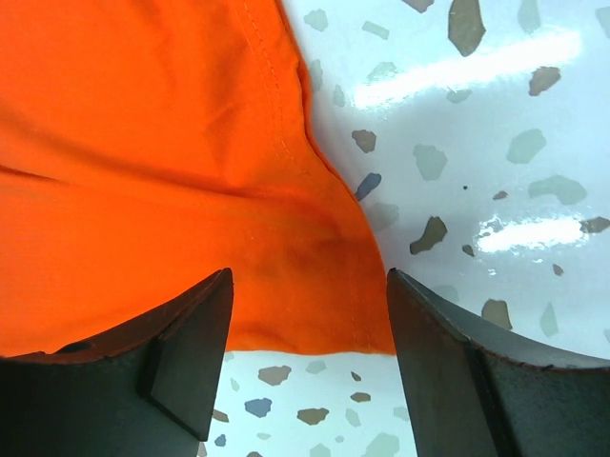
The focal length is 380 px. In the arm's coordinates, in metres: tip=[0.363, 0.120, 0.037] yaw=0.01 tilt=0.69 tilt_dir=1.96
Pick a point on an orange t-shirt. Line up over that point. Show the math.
Orange t-shirt: pixel (162, 162)
Where the gripper would land: (327, 259)
Error right in the picture ≈ -0.087 m
Error up in the picture ≈ 0.044 m
Picture right, in the arm's axes = (cos(yaw), sin(yaw)) = (cos(0.01), sin(0.01)) = (1.000, 0.010)
Picture up, in the arm's axes = (-sin(yaw), cos(yaw)) = (-0.010, 1.000)
Move = error right × picture right + error up × picture up = -0.087 × (1.000, 0.010) + 0.044 × (-0.010, 1.000) = (-0.087, 0.043) m
Target = tip + move = (0.363, 0.120) + (-0.087, 0.043) = (0.276, 0.163) m
Distance to move = √((-0.087)² + 0.043²) = 0.097 m
Lined up before moving (within 0.02 m)? 0.097 ≥ 0.02, so no
